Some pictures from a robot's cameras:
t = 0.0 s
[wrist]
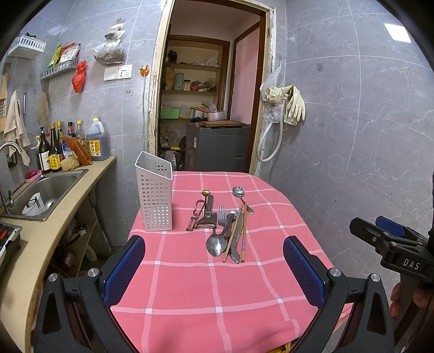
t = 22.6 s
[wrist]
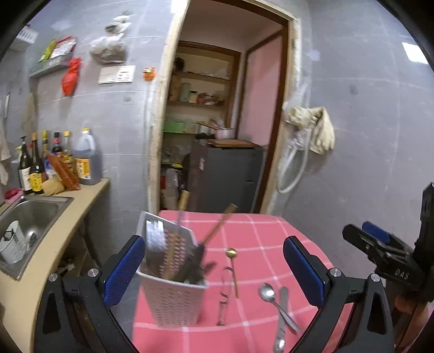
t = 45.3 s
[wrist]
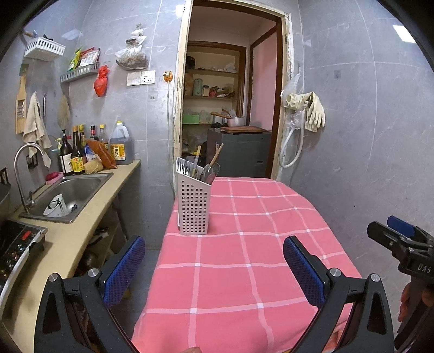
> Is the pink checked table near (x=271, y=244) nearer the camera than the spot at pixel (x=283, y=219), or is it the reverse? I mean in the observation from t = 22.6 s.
The pink checked table near (x=271, y=244).
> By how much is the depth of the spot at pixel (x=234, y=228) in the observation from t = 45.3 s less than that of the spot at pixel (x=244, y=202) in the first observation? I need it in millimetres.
103 millimetres.
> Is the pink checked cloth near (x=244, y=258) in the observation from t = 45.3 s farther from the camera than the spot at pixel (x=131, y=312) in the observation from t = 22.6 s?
No.
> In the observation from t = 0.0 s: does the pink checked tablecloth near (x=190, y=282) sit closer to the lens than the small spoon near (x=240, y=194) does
Yes.
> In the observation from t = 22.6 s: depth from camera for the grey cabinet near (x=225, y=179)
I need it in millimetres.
1314 millimetres.
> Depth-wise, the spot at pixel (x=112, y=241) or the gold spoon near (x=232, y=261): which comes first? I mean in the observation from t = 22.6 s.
The gold spoon near (x=232, y=261).
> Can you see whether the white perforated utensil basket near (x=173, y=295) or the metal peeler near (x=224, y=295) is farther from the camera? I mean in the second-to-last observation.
The metal peeler.
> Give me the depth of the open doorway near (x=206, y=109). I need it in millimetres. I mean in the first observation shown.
1577 millimetres.
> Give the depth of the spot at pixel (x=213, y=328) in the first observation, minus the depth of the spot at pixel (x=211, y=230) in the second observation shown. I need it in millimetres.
-299 millimetres.
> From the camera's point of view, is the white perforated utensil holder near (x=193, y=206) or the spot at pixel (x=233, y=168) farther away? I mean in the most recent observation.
The spot at pixel (x=233, y=168).
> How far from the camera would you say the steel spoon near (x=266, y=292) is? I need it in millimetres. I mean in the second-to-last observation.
285 millimetres.
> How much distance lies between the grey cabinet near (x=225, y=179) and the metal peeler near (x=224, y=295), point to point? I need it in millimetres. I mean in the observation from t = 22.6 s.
1073 millimetres.
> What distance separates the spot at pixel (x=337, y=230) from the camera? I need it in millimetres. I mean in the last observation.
718 millimetres.
